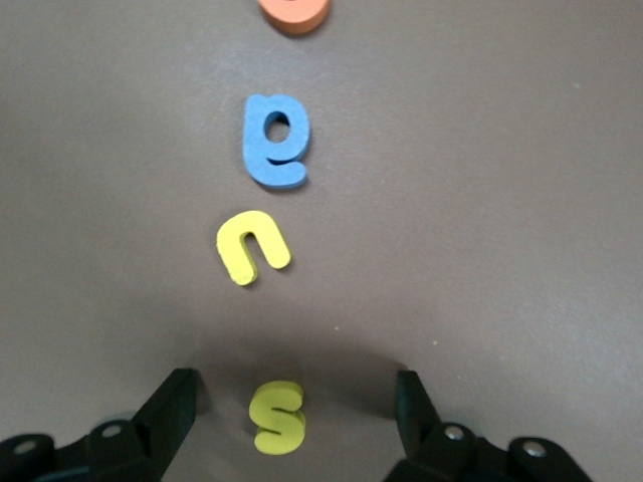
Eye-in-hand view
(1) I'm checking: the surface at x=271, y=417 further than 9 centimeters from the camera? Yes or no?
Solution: yes
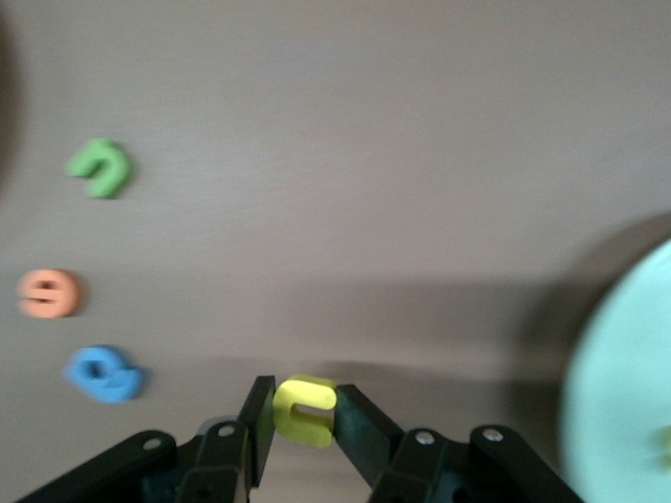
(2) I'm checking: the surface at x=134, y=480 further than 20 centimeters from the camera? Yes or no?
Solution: no
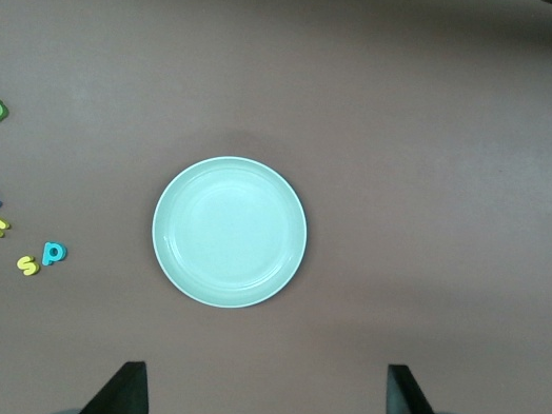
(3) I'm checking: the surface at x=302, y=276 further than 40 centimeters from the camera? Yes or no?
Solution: yes
